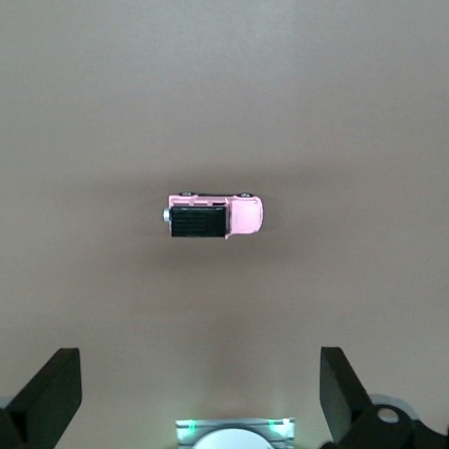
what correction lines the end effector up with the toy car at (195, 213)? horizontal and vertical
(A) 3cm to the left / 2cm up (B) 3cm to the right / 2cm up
(A)
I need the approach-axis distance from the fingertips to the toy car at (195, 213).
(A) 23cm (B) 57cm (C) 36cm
(C)
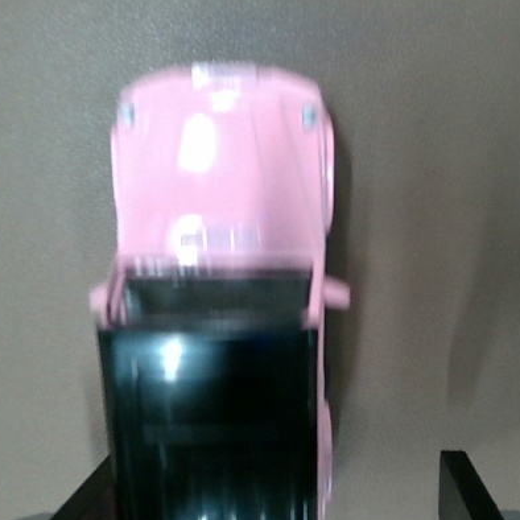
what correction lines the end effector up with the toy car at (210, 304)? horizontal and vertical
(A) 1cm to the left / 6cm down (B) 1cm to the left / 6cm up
(B)
